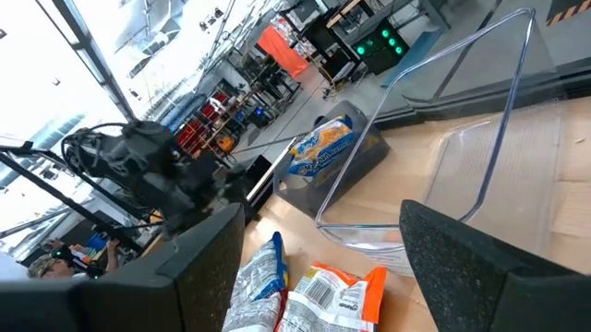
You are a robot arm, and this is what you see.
In camera coordinates, the blue-and-yellow noodle packet at pixel (x=317, y=150) has a depth of 50.3 centimeters.
The maximum extent of the blue-and-yellow noodle packet at pixel (x=317, y=150) is roughly 13.5 centimeters.
The physical width of the blue-and-yellow noodle packet at pixel (x=317, y=150) comes out to 6.6 centimeters.
